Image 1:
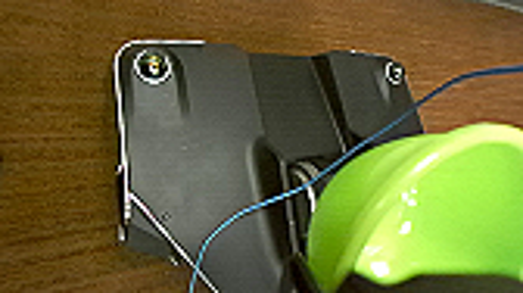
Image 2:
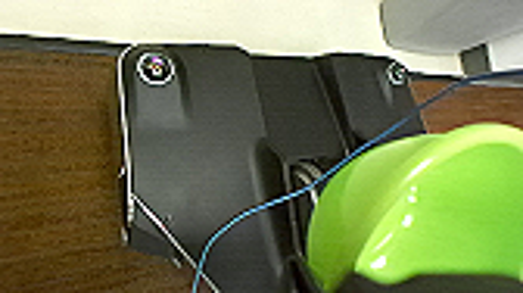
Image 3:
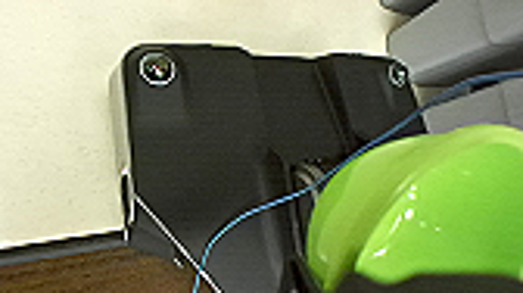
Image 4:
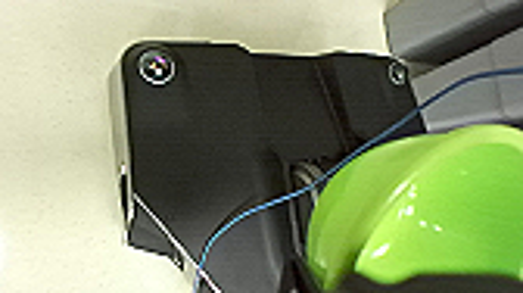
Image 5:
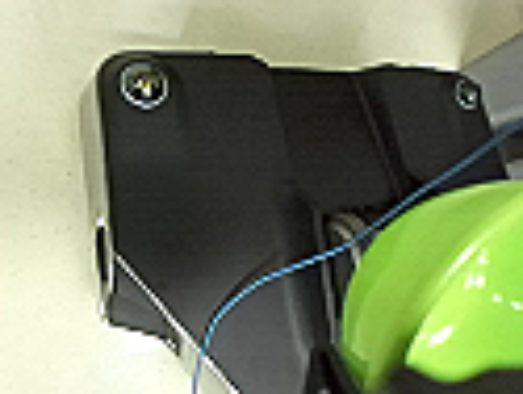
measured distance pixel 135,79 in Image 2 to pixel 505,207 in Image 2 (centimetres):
45.4
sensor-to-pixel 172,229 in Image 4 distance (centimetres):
40.0
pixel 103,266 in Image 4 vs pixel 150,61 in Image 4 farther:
pixel 103,266 in Image 4
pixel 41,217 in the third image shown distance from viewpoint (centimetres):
59.5
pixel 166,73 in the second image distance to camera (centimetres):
44.9
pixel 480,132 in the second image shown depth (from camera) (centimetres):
12.1
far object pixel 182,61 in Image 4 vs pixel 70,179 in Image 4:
pixel 70,179 in Image 4
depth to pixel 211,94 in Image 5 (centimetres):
48.8
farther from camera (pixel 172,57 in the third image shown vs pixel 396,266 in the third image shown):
pixel 172,57 in the third image shown
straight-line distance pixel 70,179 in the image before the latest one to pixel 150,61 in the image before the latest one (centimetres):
38.4
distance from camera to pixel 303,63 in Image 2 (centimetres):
63.5
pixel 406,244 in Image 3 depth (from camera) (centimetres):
15.3
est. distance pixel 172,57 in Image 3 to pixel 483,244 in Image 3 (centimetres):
45.6
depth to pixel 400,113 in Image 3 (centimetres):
64.9
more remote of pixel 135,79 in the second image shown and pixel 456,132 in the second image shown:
pixel 135,79 in the second image shown
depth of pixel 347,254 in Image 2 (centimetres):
13.7
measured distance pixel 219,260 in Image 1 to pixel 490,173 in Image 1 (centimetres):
35.4
